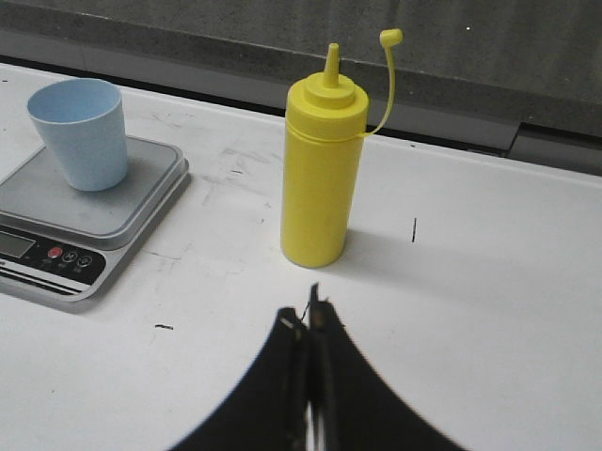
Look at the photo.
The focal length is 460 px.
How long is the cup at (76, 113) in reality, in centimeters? 10.0 cm end to end.
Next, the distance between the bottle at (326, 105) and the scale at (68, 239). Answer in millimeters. Somewhere around 257 mm.
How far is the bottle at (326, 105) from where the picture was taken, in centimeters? Somewhere near 32.9 cm.
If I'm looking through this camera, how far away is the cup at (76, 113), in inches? It's about 17.0 in away.
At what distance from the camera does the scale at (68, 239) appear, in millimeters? Maybe 411 mm.
